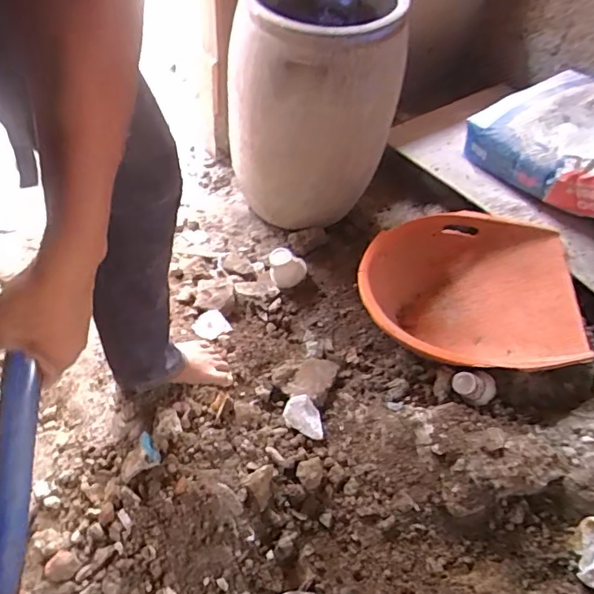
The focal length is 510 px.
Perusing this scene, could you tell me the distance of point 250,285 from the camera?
1.214 meters

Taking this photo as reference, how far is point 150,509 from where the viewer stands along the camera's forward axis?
30.38 inches

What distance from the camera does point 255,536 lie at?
2.717 ft

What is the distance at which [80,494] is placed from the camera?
32.52 inches

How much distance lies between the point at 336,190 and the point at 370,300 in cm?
26.2

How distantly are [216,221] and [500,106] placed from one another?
0.747 metres

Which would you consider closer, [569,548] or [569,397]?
[569,548]

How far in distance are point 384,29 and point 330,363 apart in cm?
63.3

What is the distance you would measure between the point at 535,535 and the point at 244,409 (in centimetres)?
53.4

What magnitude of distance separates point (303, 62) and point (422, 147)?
0.591m

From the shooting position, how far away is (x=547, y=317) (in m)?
1.007

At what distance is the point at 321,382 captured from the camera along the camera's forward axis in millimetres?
1043

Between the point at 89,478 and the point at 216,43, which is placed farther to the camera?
the point at 216,43

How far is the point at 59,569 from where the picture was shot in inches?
29.53

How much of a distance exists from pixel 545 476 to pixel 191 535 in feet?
1.962

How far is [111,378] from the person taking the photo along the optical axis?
0.962 metres

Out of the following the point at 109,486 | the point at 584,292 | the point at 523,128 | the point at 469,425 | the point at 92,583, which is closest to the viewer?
the point at 92,583

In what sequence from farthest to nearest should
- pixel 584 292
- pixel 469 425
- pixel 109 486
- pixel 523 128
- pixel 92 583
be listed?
pixel 523 128 → pixel 584 292 → pixel 469 425 → pixel 109 486 → pixel 92 583

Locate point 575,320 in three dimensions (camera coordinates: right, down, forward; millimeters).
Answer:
(501, 48, 988)

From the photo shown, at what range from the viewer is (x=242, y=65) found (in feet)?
3.544

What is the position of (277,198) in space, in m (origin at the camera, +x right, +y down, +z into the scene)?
(-0.051, -0.220, 1.203)

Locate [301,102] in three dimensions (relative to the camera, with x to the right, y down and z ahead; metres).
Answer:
(0.003, -0.370, 1.039)

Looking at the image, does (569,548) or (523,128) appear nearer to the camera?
(569,548)
